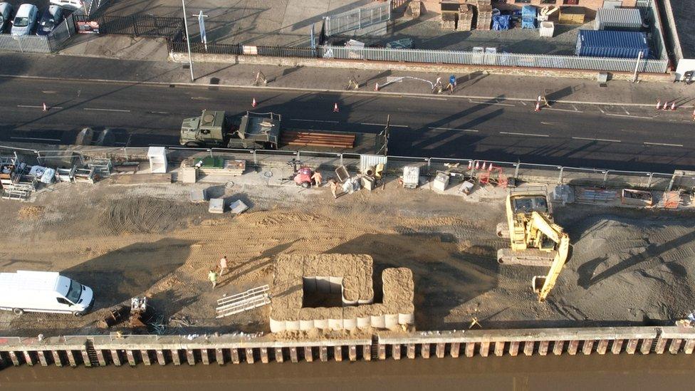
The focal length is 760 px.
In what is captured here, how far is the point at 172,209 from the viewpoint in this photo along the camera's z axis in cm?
4722

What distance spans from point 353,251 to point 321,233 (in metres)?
2.35

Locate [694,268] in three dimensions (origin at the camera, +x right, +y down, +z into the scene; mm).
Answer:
(19530, 4126, 42844)

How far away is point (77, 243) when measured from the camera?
4547cm

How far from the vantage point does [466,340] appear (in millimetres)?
40562

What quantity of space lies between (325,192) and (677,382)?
2283cm

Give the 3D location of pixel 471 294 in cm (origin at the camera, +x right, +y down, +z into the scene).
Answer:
(692, 554, 4266)

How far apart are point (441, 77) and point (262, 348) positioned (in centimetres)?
2706

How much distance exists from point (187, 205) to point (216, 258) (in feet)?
16.2

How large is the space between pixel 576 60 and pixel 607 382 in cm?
2632

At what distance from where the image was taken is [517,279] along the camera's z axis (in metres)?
43.3

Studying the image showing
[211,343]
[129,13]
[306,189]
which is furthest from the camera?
[129,13]

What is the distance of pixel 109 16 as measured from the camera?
206 ft

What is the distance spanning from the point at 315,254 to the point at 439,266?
7.26 metres

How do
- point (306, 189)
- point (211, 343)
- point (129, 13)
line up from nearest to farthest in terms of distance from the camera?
point (211, 343), point (306, 189), point (129, 13)

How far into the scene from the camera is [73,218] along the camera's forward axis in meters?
46.8

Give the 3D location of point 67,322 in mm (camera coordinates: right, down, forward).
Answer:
(-15270, 6946, 41500)

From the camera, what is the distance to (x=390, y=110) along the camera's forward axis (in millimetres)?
55281

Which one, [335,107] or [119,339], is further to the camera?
[335,107]

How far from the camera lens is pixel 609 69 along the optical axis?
5766 centimetres

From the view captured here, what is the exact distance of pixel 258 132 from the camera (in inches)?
1980

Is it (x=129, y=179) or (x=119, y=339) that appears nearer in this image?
(x=119, y=339)
